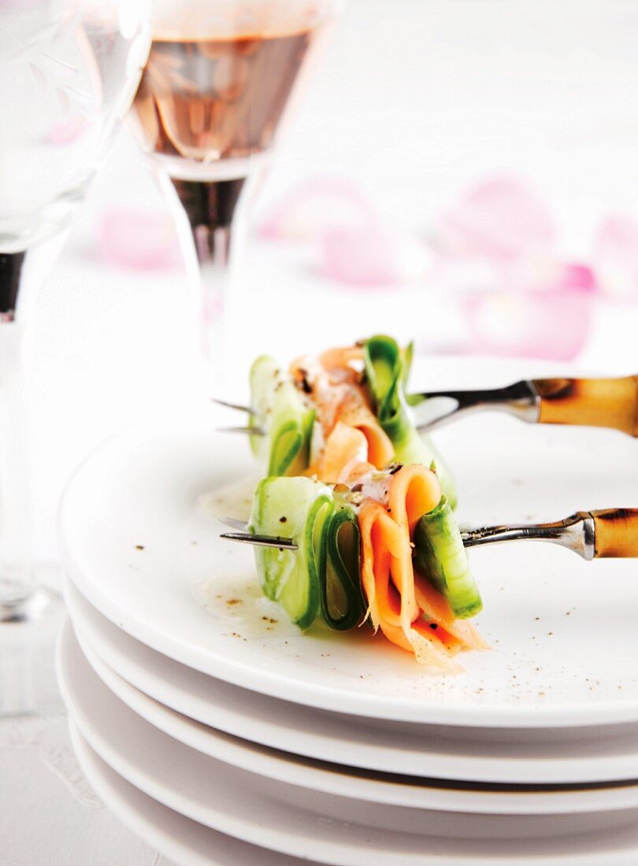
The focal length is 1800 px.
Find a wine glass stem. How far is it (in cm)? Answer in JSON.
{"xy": [209, 256], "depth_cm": 60.9}
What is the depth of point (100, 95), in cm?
46.2
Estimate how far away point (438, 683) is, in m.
0.411
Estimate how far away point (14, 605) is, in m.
0.539
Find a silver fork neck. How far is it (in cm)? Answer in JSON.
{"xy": [541, 531], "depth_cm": 45.0}
